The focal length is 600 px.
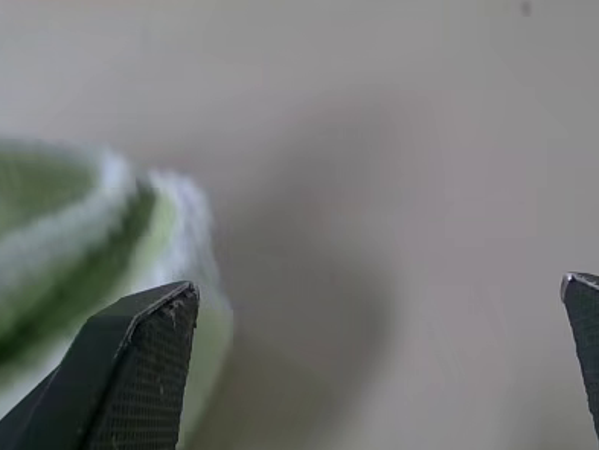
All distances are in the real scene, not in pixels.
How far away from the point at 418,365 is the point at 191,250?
0.078 meters

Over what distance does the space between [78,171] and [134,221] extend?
0.084 feet

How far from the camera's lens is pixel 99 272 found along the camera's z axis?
17.3 centimetres

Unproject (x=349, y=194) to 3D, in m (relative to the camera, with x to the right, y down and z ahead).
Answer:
(0.021, -0.012, 0.248)

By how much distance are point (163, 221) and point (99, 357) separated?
10.6cm

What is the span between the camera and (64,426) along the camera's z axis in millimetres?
62

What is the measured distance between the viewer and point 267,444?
17.3 centimetres

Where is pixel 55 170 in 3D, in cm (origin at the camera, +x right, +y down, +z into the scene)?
(-7.4, -1.6, 18.6)

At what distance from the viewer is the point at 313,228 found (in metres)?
0.237

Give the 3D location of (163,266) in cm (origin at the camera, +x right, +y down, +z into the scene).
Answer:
(-3.4, 1.0, 15.3)

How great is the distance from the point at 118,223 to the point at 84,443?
0.403 feet

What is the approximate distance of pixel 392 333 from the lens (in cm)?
19.2

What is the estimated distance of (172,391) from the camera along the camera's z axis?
0.288ft

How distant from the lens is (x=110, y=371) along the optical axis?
2.67 inches

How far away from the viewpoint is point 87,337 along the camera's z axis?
74 mm

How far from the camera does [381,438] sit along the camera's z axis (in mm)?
167

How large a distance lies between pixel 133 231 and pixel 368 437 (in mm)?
91
